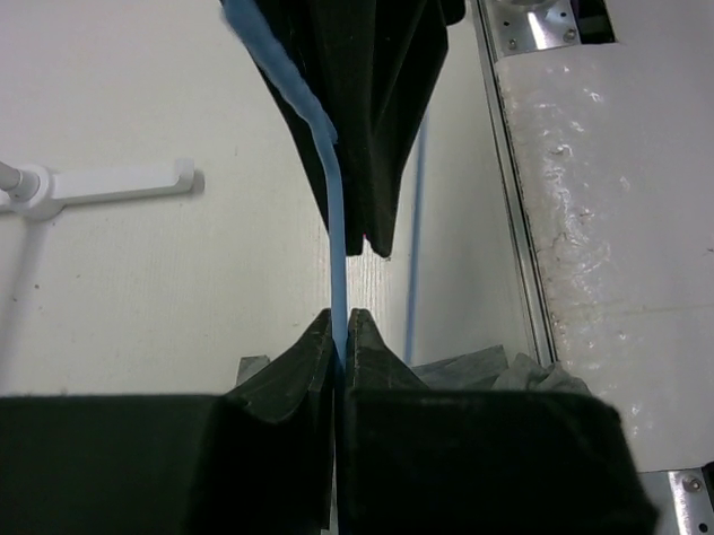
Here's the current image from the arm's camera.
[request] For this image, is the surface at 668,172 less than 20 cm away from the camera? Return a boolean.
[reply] False
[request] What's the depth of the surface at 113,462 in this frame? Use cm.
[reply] About 2.9 cm.
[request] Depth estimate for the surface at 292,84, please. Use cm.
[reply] About 8.4 cm.
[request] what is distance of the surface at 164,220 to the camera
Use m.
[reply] About 0.457 m.
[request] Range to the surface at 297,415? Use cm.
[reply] About 6.2 cm.
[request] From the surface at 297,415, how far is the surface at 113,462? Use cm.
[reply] About 3.5 cm.
